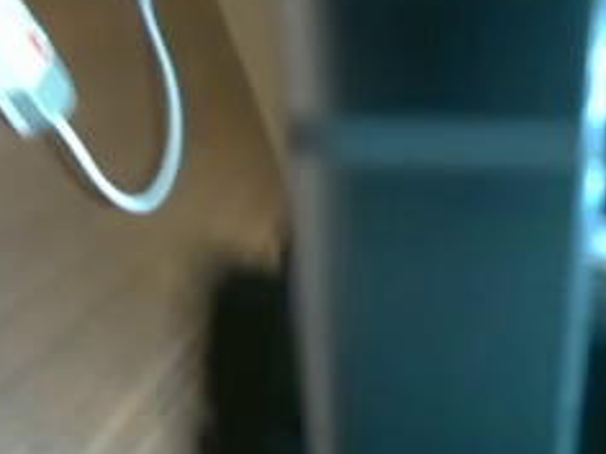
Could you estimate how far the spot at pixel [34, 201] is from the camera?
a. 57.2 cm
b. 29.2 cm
a

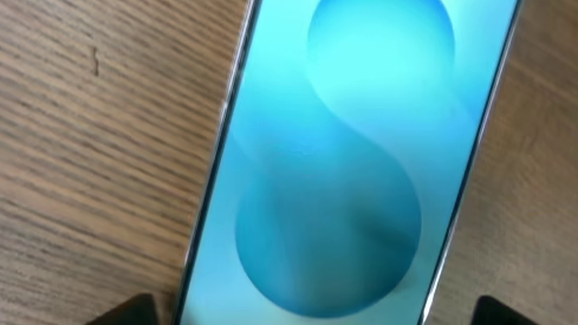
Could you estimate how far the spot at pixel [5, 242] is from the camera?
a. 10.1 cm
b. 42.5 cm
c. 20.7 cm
a

